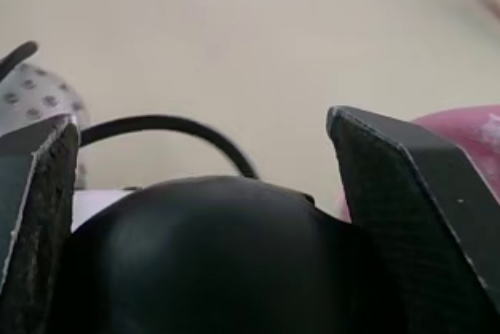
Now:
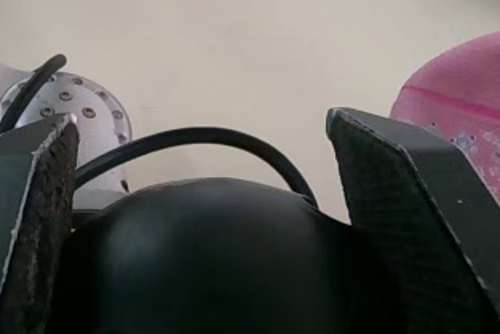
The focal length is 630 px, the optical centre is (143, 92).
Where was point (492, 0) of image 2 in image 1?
[476, 19]
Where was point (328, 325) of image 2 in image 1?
on the gripper
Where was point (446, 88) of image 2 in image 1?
hidden
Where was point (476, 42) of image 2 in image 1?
[435, 114]
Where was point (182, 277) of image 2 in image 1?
on the gripper
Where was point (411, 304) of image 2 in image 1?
on the gripper
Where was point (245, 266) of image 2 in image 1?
on the gripper
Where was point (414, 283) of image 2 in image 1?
on the gripper
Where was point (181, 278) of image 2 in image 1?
on the gripper
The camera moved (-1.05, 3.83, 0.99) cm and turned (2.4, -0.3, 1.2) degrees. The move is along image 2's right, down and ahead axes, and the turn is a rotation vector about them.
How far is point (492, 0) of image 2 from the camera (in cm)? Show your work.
In image 1: (476, 19)
Lens distortion: too large to triangulate
Depth ≈ 64.3 cm
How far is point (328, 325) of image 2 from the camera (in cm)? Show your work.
In image 1: it moves with the camera, so can't triangulate
Depth ≈ 6.9 cm
